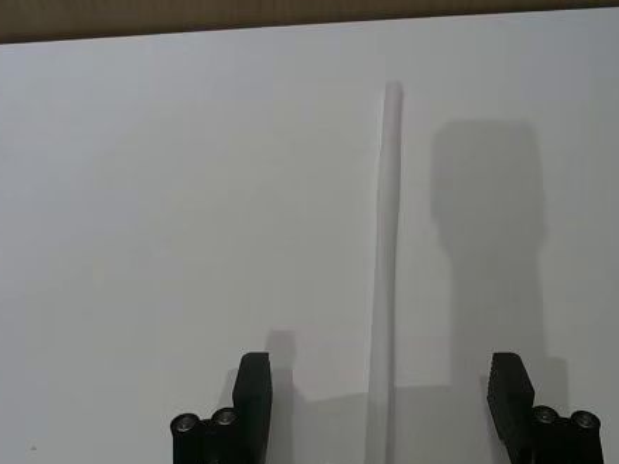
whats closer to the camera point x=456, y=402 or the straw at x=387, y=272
Point x=456, y=402, it seems.

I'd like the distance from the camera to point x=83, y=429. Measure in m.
Roughly 0.171 metres from the viewpoint.

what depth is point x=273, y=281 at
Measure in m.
0.204 metres.

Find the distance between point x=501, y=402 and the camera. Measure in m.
The camera is 0.160 metres from point x=501, y=402.

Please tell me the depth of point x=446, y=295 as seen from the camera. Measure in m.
Looks like 0.199 metres.

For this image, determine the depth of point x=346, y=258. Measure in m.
Roughly 0.211 metres from the viewpoint.

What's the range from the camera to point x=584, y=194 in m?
Around 0.236 metres.

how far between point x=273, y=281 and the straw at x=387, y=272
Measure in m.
It comes to 0.042 metres.

